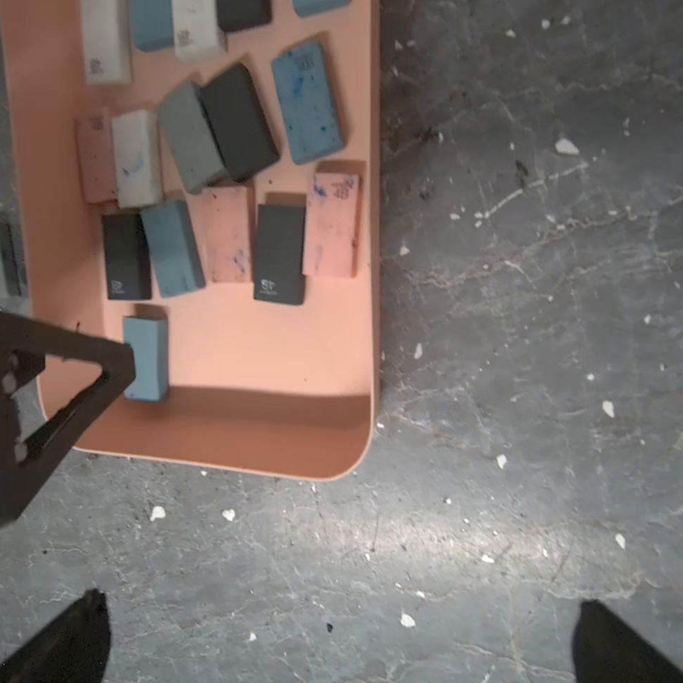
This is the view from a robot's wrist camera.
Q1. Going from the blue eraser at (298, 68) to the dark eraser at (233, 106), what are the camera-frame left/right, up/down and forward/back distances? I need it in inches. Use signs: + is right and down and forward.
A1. (-1.3, +0.4, +0.4)

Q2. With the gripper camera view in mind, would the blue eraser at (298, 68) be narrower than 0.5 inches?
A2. no

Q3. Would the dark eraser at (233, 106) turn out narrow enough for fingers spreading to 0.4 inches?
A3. no

